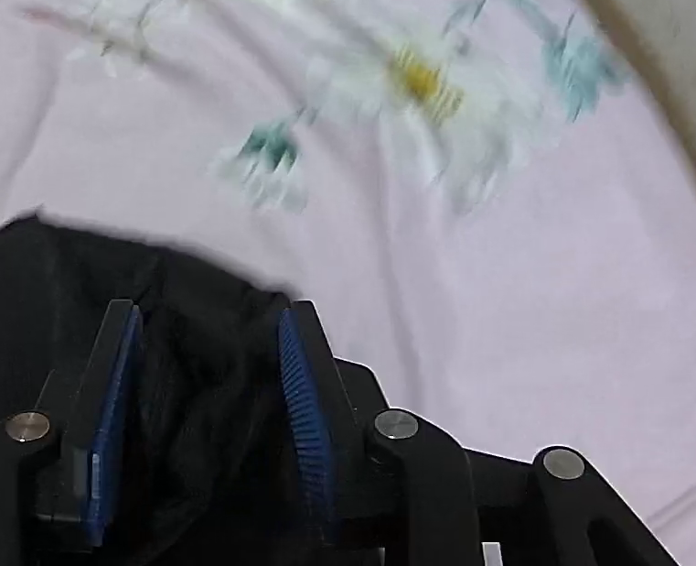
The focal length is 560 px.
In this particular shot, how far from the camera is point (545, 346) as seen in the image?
0.312 m

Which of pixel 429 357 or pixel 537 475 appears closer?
pixel 537 475

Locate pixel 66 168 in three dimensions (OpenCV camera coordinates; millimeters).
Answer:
(-182, -72, 327)

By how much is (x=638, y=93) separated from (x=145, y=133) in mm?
366

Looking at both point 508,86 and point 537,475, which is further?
point 508,86

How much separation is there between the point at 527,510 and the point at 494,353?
0.786 feet

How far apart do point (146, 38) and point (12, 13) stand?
0.407 ft

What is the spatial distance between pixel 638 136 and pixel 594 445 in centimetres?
20.4

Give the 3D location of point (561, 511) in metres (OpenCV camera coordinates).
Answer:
(0.031, 0.032, 0.071)

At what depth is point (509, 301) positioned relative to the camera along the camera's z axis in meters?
0.316

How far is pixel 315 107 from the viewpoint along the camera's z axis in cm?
34.5

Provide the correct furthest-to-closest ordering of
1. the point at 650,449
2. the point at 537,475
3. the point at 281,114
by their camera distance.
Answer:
1. the point at 281,114
2. the point at 650,449
3. the point at 537,475

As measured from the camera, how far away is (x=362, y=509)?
0.245 feet

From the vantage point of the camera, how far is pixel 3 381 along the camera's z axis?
0.699 feet

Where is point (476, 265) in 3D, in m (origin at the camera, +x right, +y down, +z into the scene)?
(0.074, -0.008, 0.320)

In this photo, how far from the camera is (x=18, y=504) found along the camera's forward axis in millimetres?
60

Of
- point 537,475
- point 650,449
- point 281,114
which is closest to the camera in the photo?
point 537,475

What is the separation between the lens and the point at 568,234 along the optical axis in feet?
1.059

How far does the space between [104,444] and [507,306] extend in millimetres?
273

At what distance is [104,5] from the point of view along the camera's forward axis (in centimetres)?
36.0

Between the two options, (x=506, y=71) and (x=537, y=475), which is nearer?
(x=537, y=475)

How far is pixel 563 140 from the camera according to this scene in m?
0.332

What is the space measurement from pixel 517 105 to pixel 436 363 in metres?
0.164
